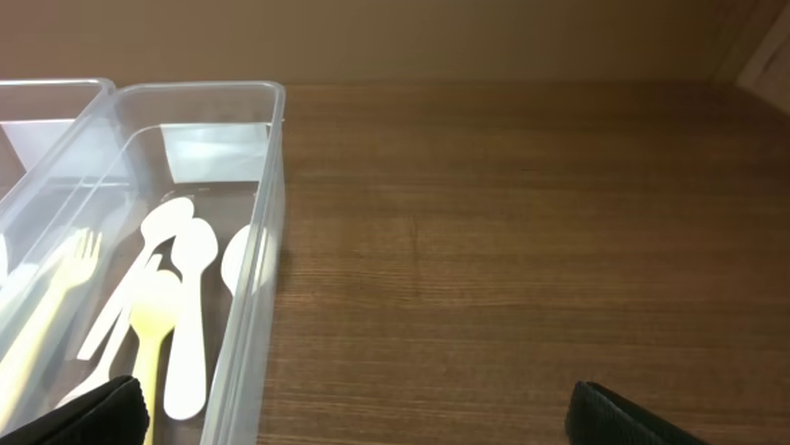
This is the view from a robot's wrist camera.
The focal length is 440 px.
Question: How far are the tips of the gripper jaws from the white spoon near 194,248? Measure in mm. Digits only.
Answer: 264

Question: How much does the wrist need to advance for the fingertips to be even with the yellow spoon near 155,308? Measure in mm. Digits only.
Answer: 170

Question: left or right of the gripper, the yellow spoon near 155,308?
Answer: left

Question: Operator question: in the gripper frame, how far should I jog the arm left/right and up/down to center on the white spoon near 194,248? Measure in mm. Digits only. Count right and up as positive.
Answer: (-123, -70)

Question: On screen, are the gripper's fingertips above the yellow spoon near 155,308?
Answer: no

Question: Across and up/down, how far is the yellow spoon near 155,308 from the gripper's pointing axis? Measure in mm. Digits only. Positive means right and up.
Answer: (-134, -89)

